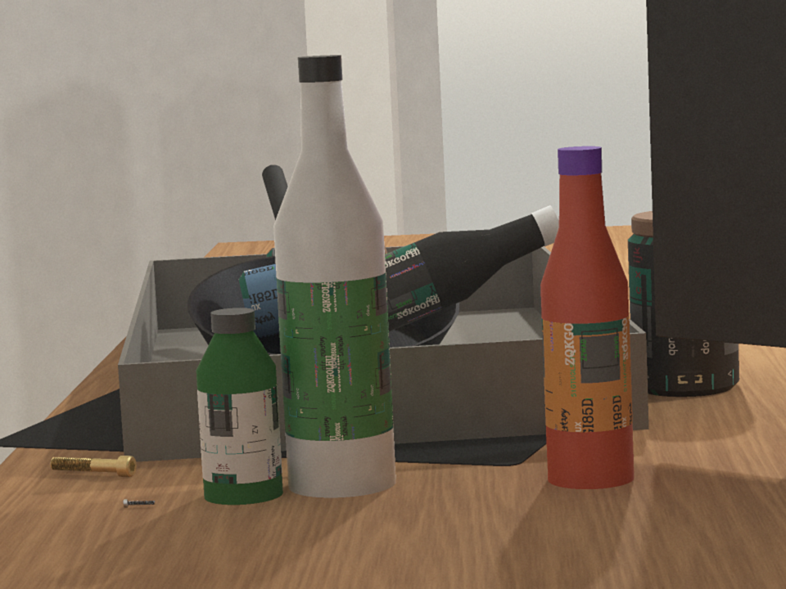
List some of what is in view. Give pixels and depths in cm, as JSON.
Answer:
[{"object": "bolt", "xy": [97, 465], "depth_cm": 154.3}]

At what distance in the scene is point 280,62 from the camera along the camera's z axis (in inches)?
233.71

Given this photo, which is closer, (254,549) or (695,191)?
(254,549)

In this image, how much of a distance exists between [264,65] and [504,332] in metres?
3.898

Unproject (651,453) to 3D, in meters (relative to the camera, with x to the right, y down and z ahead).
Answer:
(0.188, 0.116, 1.533)

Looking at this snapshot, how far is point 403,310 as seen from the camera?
171.1 cm

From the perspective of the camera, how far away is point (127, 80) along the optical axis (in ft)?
17.473

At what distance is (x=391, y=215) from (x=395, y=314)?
7.565 feet

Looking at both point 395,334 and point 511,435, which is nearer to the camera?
point 511,435

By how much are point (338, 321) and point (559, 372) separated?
6.08 inches

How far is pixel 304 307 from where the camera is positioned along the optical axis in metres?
1.433

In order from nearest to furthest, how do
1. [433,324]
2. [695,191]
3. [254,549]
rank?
1. [254,549]
2. [695,191]
3. [433,324]

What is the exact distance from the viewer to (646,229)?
1.718m

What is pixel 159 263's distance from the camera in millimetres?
2164

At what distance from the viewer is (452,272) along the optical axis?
1.708 m

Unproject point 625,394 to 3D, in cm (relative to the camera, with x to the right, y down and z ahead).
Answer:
(15.9, 6.9, 144.0)

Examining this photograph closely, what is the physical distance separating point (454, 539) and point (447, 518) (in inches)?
2.10

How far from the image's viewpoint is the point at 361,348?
1438 millimetres
